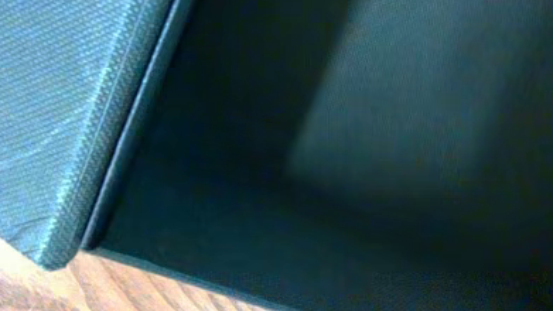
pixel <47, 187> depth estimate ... 8.2 centimeters
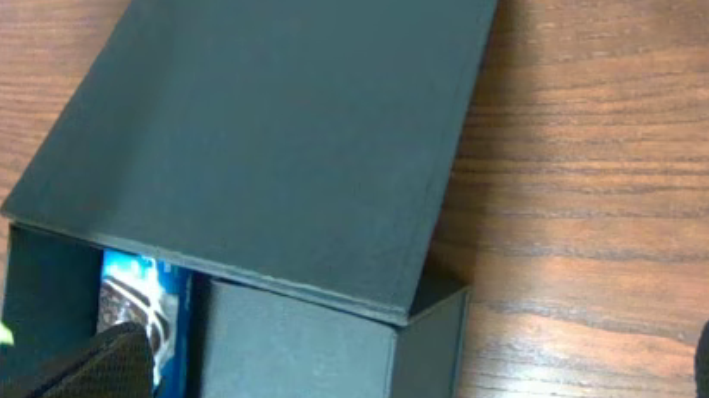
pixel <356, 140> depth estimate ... 21.4 centimeters
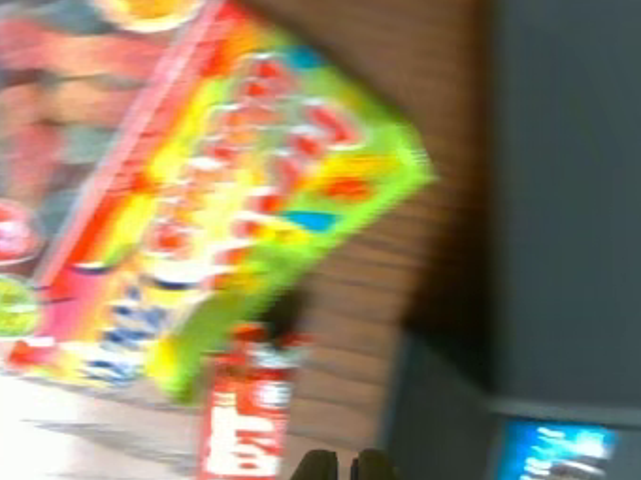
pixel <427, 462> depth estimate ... 19.9 centimeters
